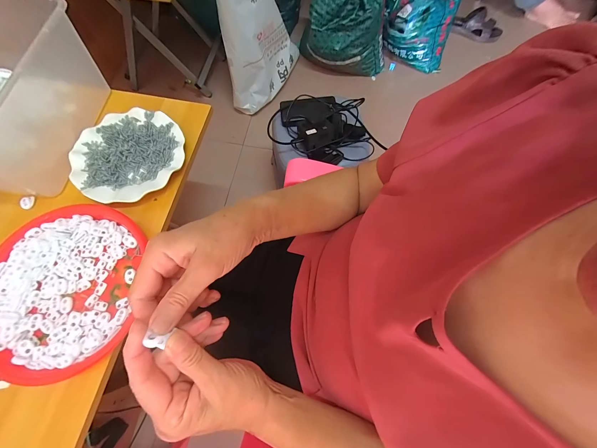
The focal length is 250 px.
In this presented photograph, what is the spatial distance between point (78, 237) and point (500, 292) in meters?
0.525

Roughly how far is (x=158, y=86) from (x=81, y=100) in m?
0.713

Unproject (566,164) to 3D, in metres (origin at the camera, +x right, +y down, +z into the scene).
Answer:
(0.173, -0.038, 0.163)

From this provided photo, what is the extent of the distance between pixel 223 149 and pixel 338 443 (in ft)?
3.210

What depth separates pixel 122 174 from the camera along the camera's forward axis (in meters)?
0.426

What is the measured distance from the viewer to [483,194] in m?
0.195

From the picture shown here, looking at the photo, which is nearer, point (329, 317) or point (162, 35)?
point (329, 317)

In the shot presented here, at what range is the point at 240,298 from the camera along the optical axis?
1.315ft

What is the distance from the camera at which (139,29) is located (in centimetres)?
83.6

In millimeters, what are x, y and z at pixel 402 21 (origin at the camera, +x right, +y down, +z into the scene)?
(379, -738, 924)

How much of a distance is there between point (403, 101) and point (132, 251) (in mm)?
1276

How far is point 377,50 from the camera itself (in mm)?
1009

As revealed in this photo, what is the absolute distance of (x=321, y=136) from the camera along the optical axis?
63.1 cm

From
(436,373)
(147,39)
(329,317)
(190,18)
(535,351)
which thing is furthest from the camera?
(190,18)

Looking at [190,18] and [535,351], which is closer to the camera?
[535,351]

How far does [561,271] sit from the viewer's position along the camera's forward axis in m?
0.152

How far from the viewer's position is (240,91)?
0.956 metres

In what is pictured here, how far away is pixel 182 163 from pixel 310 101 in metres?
0.399

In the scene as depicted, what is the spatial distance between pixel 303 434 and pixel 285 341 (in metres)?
0.158

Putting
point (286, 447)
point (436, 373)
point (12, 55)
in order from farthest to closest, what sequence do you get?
1. point (12, 55)
2. point (286, 447)
3. point (436, 373)

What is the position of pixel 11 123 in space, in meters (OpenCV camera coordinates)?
(-0.514, -0.180, 0.455)

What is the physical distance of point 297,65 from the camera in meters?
1.067

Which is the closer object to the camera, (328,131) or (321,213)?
(321,213)
